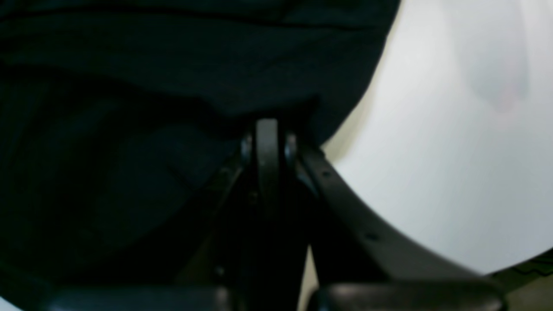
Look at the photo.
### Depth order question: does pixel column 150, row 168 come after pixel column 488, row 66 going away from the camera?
no

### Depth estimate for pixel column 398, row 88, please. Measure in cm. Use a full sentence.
The estimated depth of pixel column 398, row 88 from the camera is 12.7 cm.

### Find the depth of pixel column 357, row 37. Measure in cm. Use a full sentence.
The distance between the lens and pixel column 357, row 37 is 12.4 cm.

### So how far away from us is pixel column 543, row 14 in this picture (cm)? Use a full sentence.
Relative to the camera, pixel column 543, row 14 sits at a depth of 14.9 cm.

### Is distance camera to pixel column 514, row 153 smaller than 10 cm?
no

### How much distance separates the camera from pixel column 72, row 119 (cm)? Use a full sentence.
From the lens, pixel column 72, row 119 is about 11.1 cm away.

